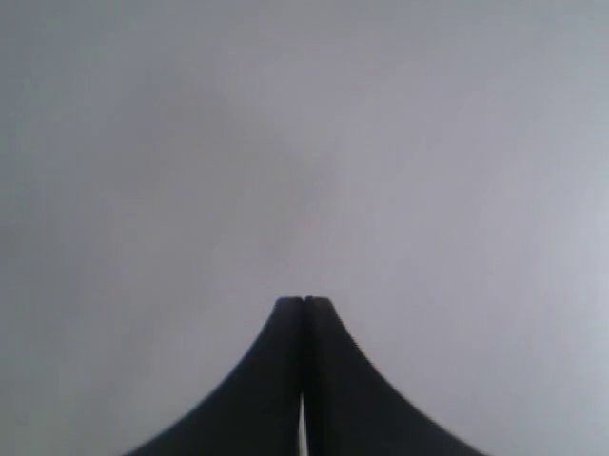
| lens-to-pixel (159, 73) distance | 35.9 cm |
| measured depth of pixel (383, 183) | 35.3 cm |
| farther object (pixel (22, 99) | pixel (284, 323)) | Pixel (22, 99) |
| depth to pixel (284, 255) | 34.1 cm |
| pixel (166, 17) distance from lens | 36.6 cm |
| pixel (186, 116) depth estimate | 35.4 cm |
